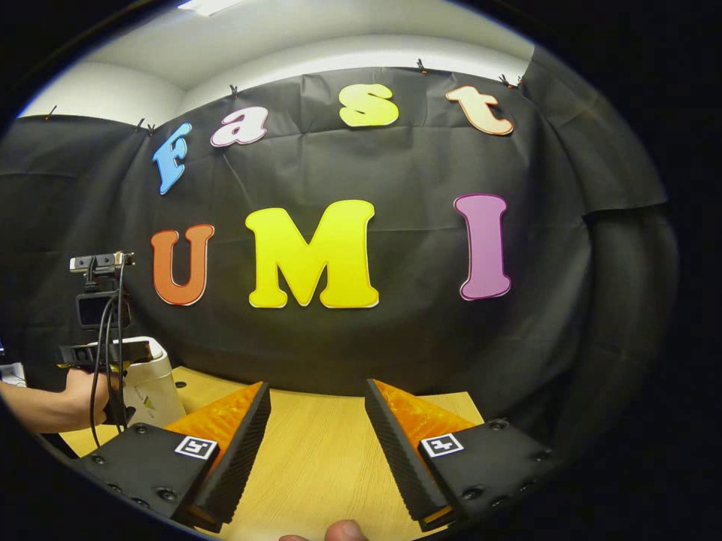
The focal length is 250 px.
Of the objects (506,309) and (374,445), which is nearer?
(374,445)

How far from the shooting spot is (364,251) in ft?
2.017

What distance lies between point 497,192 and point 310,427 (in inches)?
35.31

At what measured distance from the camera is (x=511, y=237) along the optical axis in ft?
1.941

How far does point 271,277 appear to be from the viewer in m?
0.637

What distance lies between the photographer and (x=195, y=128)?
2.230 ft

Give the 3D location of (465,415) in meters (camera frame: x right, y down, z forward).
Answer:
(0.326, 0.459, 0.532)

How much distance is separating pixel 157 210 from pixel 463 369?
49.90 inches

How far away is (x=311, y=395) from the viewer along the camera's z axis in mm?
675

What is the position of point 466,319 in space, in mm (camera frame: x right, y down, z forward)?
(296, 148, 612)

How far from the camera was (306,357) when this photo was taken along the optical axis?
0.650 m

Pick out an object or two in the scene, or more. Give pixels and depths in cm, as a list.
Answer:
- bin (155,383): 29.5 cm

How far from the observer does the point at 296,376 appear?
0.667 m

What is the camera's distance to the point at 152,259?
0.664 metres

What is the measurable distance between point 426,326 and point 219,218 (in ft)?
2.355

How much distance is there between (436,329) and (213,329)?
0.683 meters

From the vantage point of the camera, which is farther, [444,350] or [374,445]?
[444,350]
